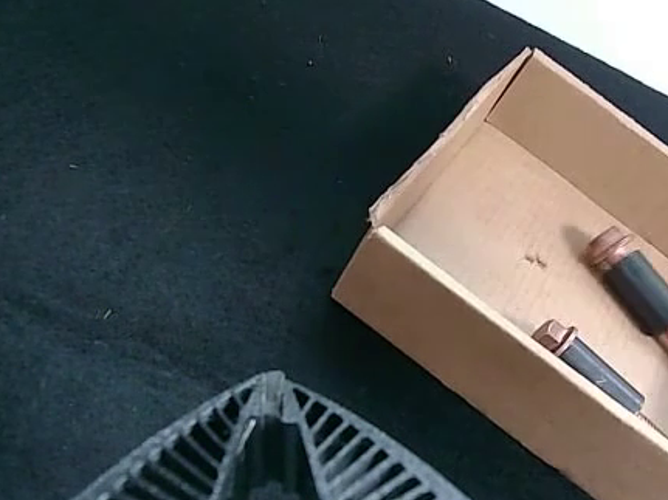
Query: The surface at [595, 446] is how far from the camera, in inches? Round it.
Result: Around 9 in
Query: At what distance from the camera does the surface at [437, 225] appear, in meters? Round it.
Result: Around 0.30 m
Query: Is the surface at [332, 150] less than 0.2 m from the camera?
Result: No
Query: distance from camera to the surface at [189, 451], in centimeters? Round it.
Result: Around 10 cm
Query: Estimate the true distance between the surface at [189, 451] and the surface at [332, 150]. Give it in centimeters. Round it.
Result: Around 21 cm
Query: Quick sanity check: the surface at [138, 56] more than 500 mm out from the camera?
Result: No
